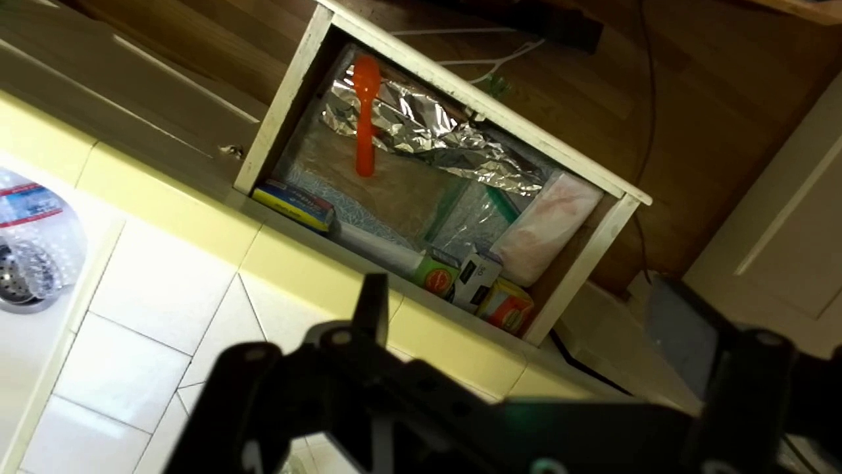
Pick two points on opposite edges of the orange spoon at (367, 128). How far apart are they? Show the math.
Actual size ≈ 14.9 cm
Edge pixels: (367, 56), (367, 176)
Size in pixels = 176 - 56 = 120 px
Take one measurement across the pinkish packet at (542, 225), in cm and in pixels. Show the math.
Actual size ≈ 7.2 cm
Edge pixels: (523, 210), (565, 244)
Size in pixels = √((565 - 523)² + (244 - 210)²) = 54 px
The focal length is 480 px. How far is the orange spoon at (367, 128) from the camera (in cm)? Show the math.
Distance = focal length · actual size / size in pixels = 480 · 14.9 / 120 = 59.6 cm
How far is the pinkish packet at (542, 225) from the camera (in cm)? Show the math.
Distance = focal length · actual size / size in pixels = 480 · 7.2 / 54 = 64.0 cm
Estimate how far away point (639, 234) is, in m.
1.408
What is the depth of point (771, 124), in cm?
133.0
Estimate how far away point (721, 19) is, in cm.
123.8
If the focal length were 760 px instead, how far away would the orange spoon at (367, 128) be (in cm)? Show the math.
Distance = focal length · actual size / size in pixels = 760 · 14.9 / 120 = 94.4 cm
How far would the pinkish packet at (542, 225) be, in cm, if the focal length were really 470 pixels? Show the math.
Distance = focal length · actual size / size in pixels = 470 · 7.2 / 54 = 62.7 cm
